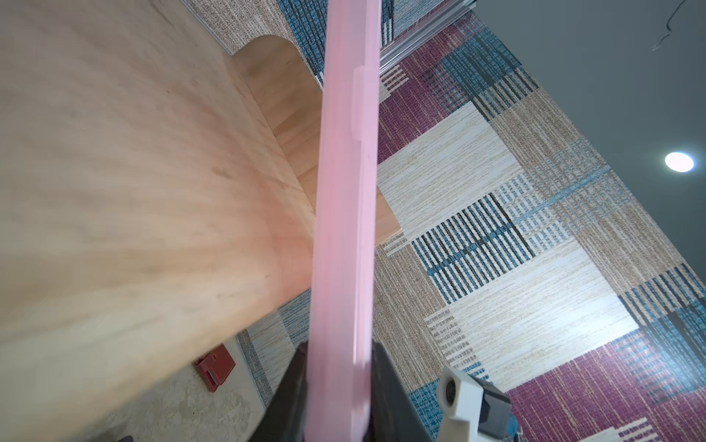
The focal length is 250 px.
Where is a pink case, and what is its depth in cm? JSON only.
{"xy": [344, 234], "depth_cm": 7.9}
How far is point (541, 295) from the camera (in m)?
0.536
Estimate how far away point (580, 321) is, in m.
0.515
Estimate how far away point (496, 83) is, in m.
0.598
